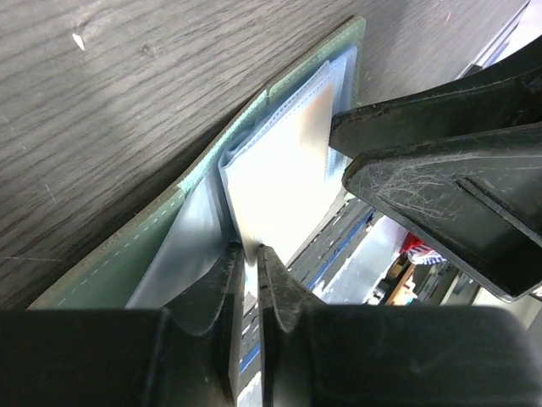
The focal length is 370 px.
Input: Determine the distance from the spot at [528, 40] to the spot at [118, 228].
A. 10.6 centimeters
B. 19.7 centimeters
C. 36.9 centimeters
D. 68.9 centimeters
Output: D
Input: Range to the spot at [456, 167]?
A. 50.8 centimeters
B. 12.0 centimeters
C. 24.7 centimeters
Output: B
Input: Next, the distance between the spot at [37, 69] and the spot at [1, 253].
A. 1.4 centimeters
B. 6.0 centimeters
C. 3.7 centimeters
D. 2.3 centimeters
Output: C
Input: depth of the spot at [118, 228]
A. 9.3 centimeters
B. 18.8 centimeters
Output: A
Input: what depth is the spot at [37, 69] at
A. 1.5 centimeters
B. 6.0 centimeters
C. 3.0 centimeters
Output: B
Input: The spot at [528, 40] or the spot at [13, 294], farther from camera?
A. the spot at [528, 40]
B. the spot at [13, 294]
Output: A
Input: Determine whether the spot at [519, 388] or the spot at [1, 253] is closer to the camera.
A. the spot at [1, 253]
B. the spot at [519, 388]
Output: B
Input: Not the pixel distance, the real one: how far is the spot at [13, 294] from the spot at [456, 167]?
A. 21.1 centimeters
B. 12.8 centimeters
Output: B
